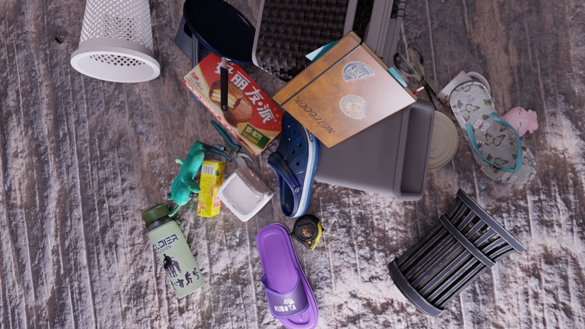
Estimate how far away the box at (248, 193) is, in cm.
96.0
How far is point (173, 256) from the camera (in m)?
1.002
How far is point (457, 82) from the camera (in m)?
0.847
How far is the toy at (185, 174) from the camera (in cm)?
101.2
